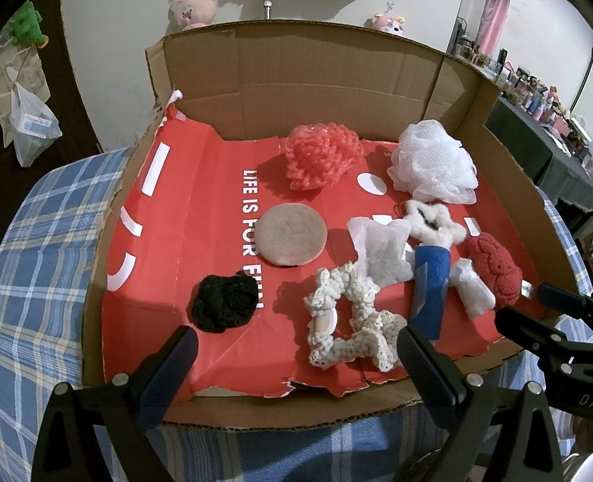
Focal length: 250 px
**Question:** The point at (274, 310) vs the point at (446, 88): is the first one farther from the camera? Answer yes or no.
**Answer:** No.

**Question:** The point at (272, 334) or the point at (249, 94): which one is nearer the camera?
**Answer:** point at (272, 334)

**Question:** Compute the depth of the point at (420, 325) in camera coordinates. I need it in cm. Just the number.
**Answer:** 14.8

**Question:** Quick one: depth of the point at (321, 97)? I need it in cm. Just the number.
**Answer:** 23.0

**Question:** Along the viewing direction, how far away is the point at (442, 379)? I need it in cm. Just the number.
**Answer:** 6.3

